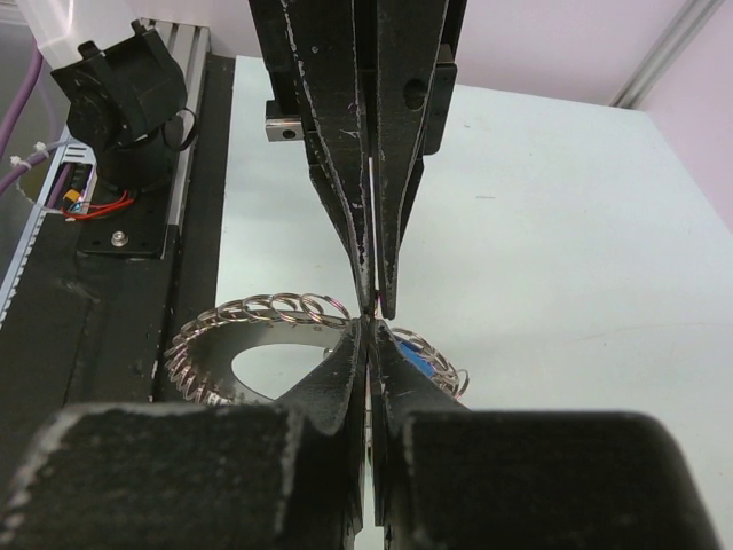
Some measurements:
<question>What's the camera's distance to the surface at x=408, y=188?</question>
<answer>0.191 m</answer>
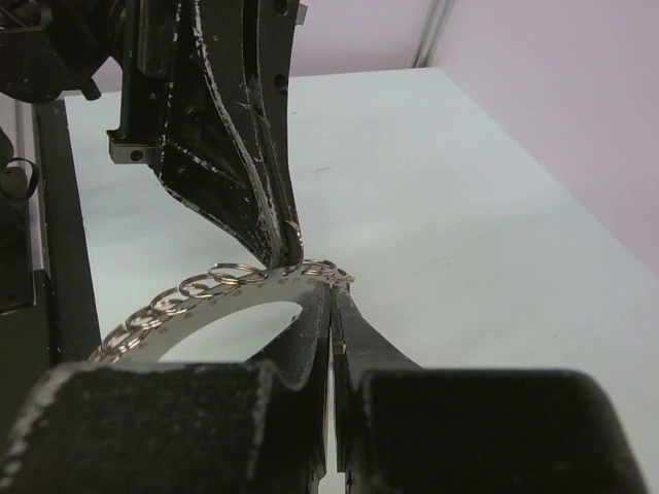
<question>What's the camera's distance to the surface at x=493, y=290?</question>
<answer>0.498 m</answer>
